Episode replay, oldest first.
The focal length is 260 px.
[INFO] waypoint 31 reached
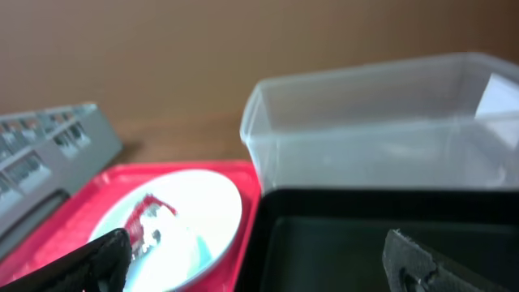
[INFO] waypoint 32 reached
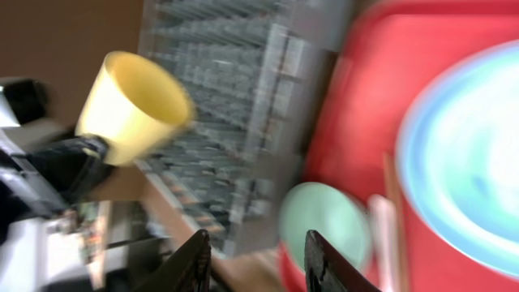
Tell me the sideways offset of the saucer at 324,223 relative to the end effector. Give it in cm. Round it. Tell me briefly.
About 9 centimetres right.

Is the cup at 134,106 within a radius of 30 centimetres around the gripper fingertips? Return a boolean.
True

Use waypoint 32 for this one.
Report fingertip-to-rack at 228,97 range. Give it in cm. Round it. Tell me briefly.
It measures 44 centimetres.

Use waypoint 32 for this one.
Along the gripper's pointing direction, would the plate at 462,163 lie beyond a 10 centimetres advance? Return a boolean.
True

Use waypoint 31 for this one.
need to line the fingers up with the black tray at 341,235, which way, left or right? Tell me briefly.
Right, judging by the image.

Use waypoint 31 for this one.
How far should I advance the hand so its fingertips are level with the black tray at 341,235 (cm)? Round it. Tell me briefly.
Around 14 centimetres to go.

